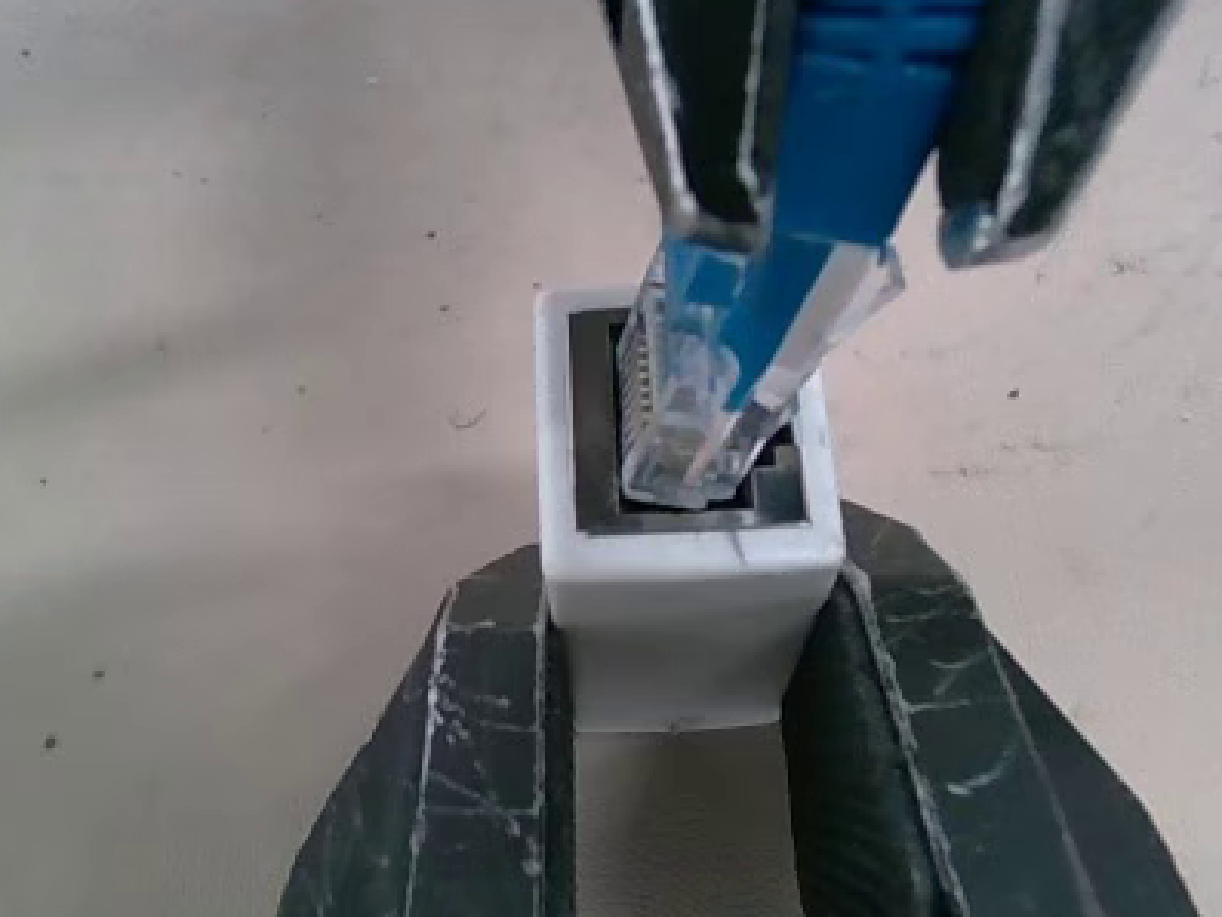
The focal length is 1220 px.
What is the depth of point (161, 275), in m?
0.130
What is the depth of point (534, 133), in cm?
13.6
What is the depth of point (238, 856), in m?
0.099
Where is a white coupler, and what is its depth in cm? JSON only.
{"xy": [687, 567], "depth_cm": 7.7}
